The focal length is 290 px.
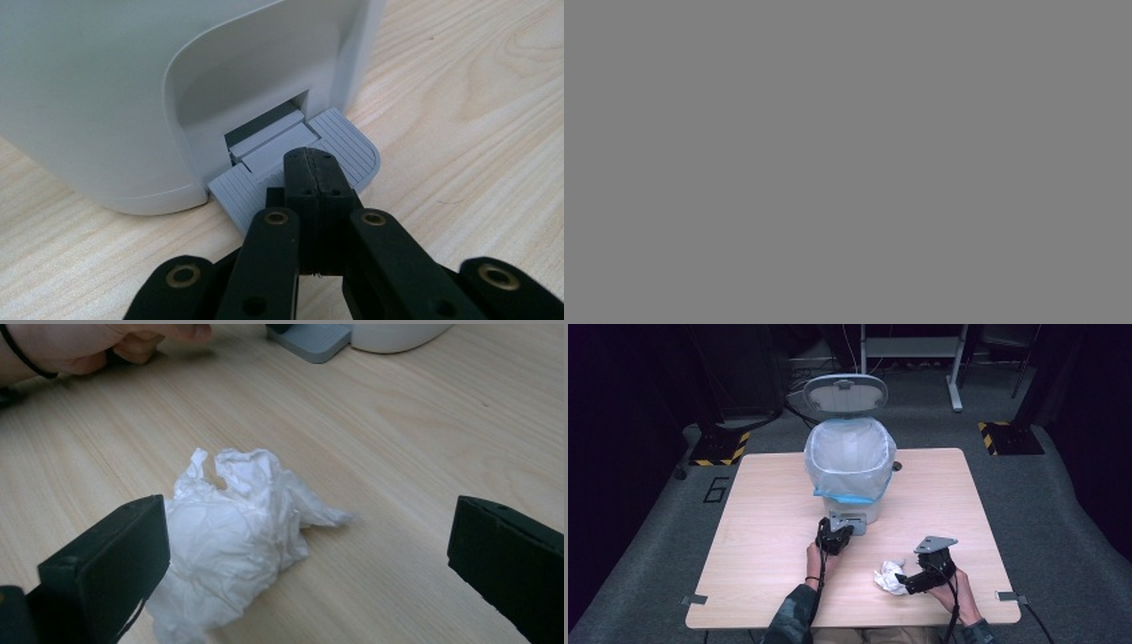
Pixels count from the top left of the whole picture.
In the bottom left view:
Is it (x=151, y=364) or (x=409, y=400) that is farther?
(x=151, y=364)

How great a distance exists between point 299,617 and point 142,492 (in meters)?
0.118

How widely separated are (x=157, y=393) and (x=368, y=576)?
196 mm

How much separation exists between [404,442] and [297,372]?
0.321 feet

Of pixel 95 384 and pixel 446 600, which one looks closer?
pixel 446 600

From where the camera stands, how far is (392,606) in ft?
0.471

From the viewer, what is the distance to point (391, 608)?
0.470 ft

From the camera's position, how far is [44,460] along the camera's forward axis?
0.631ft

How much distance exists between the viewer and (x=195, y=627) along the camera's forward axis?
13.1cm

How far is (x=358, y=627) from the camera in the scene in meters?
0.140

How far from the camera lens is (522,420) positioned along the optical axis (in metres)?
0.197

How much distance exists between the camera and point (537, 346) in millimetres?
232

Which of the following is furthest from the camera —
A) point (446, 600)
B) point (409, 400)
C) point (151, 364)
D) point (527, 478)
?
point (151, 364)

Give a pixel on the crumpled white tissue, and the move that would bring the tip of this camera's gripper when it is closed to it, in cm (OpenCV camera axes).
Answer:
(233, 538), offset (-3.1, 1.8, 1.9)

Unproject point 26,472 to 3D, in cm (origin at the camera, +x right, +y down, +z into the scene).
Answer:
(-16.8, -0.7, 18.8)

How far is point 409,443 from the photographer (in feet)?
0.624

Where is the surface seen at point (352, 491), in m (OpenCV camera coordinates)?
(0.043, 0.005, 0.175)

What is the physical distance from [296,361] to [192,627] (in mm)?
199
